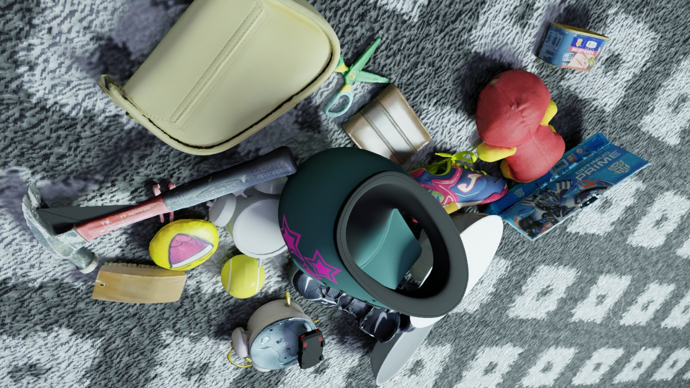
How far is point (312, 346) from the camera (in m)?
0.80
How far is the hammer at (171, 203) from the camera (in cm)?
59.2
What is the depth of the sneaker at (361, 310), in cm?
81.5
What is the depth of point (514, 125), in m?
0.74
